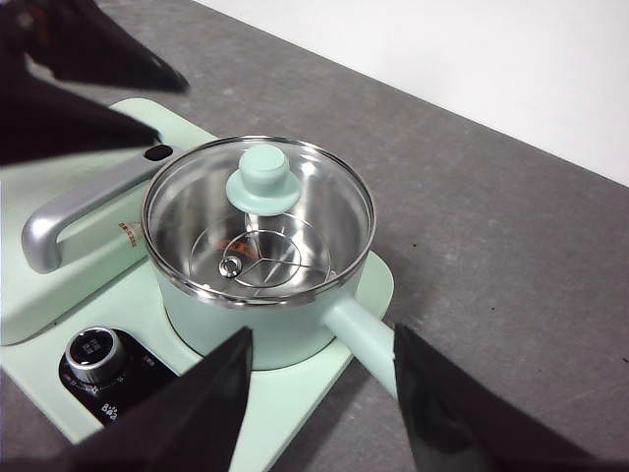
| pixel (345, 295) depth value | 29 cm |
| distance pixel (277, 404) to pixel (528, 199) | 43 cm |
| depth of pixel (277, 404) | 30 cm |
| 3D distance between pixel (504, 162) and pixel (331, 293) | 45 cm |
